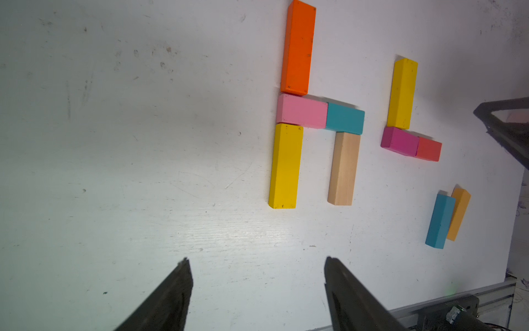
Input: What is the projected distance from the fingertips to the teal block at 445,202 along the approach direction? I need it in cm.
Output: 19.2 centimeters.
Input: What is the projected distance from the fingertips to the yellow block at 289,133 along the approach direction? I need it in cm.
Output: 13.3 centimeters.
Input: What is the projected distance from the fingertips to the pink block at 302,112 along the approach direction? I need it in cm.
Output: 14.5 centimeters.
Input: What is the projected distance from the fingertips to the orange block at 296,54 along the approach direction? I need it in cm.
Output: 16.4 centimeters.
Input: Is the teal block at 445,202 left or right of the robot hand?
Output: Right.
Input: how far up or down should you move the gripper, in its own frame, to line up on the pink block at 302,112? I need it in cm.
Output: Up by 4.3 centimeters.
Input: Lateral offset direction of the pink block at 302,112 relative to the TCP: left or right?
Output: Right.
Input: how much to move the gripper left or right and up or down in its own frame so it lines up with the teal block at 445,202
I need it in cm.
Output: Right by 31.5 centimeters and down by 11.2 centimeters.
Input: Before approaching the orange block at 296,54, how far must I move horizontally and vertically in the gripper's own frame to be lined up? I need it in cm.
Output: Right by 3.7 centimeters and up by 9.6 centimeters.
